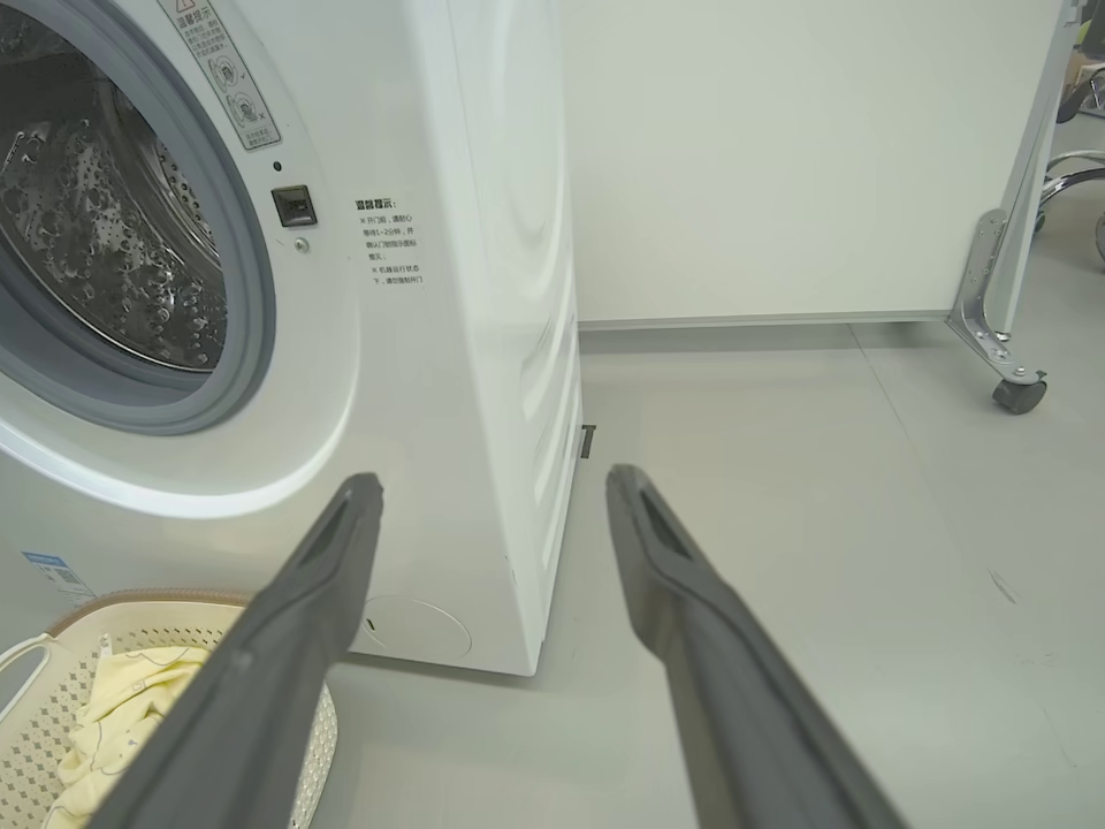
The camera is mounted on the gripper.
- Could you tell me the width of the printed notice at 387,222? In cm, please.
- 3.1 cm.
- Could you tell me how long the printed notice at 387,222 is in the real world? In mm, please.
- 45 mm.
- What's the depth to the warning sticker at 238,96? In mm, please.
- 288 mm.
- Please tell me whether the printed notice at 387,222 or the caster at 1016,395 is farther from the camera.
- The caster.
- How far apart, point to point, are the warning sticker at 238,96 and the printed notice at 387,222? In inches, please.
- 3.9 in.
